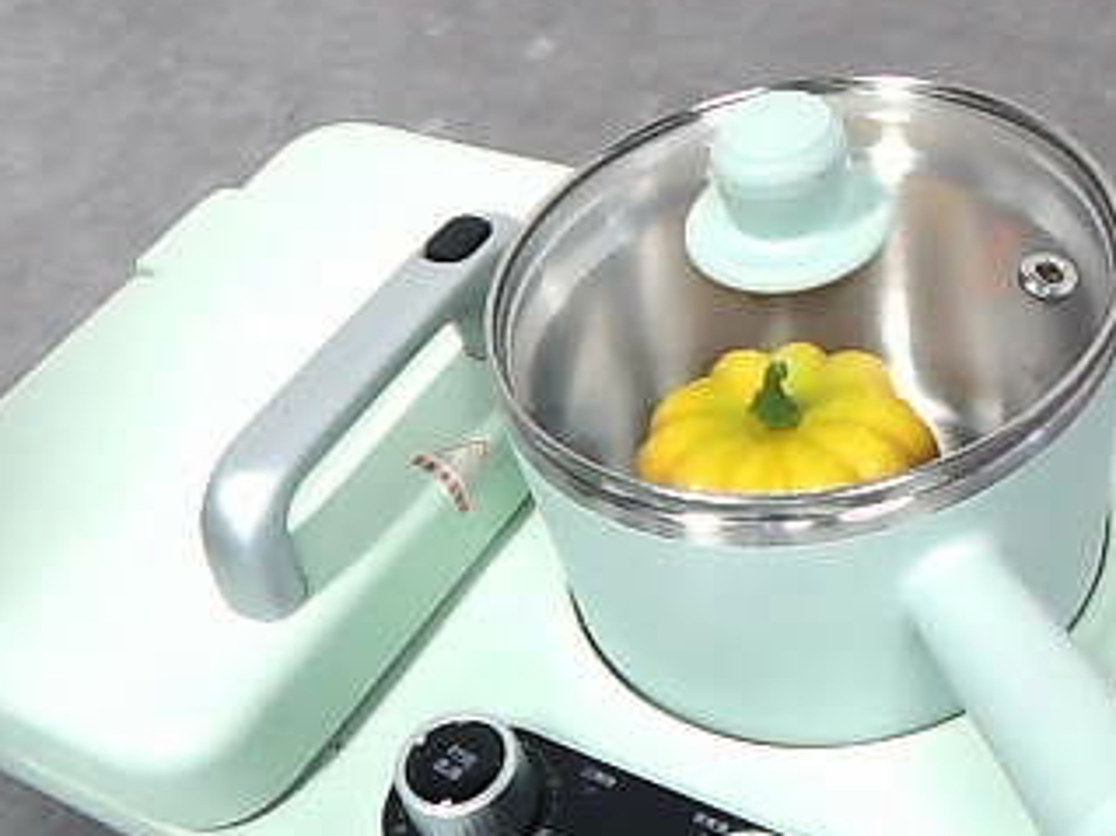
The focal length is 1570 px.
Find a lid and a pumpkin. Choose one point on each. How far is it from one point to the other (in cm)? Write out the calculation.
Lid: at (816, 250), depth ≈ 35.0 cm
Pumpkin: at (788, 428), depth ≈ 39.5 cm
Offset across the image ≈ 3.3 cm
Depth offset = 39.5 − 35.0 = 4.5 cm
Distance = √(offset across the image² + depth offset²) = √(3.3² + 4.5²) = 5.6 cm
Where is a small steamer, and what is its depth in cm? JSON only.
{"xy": [834, 634], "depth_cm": 36.6}
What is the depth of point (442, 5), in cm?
78.2
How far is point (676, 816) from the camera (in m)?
0.396
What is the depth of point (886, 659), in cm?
37.5
